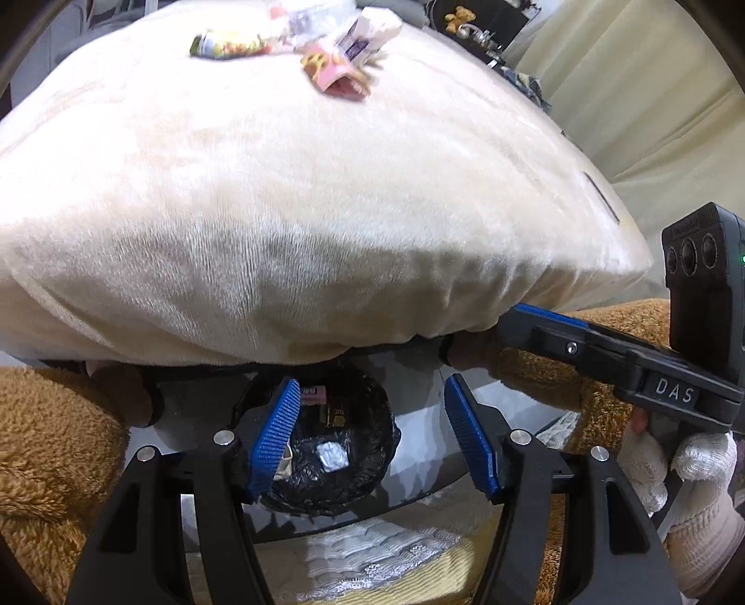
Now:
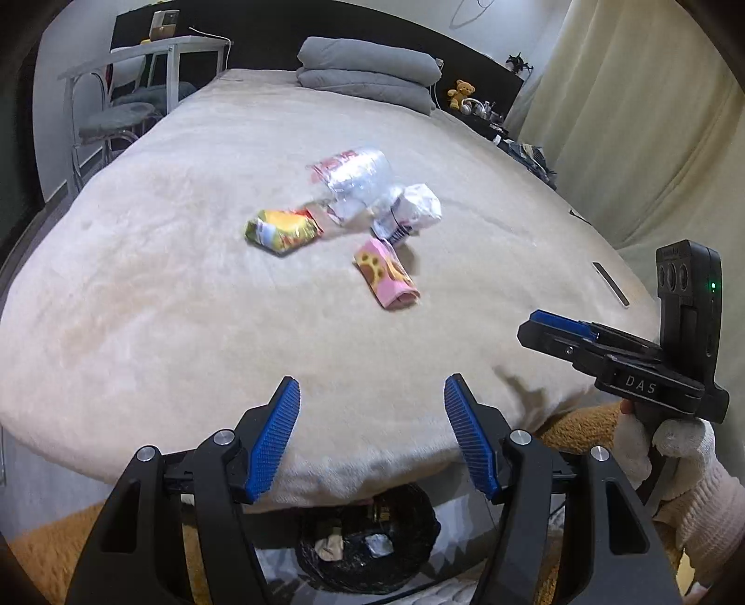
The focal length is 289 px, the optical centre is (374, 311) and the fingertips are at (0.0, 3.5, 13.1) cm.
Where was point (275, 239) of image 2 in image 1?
[216, 46]
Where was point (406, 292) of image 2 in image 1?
[348, 75]
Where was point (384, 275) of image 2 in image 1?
[327, 64]
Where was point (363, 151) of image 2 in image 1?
out of view
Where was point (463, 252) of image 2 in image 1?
[431, 92]
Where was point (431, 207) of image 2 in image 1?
[389, 21]
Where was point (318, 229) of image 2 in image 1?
[266, 45]
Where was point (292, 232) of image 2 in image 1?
[236, 43]
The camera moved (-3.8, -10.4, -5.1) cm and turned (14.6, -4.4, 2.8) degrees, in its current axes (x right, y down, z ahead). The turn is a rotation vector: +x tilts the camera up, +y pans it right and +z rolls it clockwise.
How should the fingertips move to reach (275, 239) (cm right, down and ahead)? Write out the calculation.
Match in image 1: (216, 46)
Lens distortion: too large to triangulate
Depth ≈ 23.5 cm
Right of the camera ≈ -8.6 cm
Down from the camera ≈ -6.3 cm
From the fingertips = (right, down, depth) - fingertips = (-8.6, -6.3, 23.5) - (0.0, 3.5, 13.1) = (-8.6, -9.8, 10.4) cm
Is that point where the fingertips would close? no
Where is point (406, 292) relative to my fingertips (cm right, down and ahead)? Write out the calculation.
Match in image 1: (348, 75)
Lens distortion: too large to triangulate
Depth ≈ 23.8 cm
Right of the camera = (x - centre x) · depth / focal length = (406 - 374) · 23.8 / 289 = 2.6 cm
Down from the camera = (y - centre y) · depth / focal length = (292 - 311) · 23.8 / 289 = -1.6 cm
From the fingertips = (right, down, depth) - fingertips = (2.6, -1.6, 23.8) - (0.0, 3.5, 13.1) = (2.6, -5.1, 10.7) cm
Is that point where the fingertips would close? no
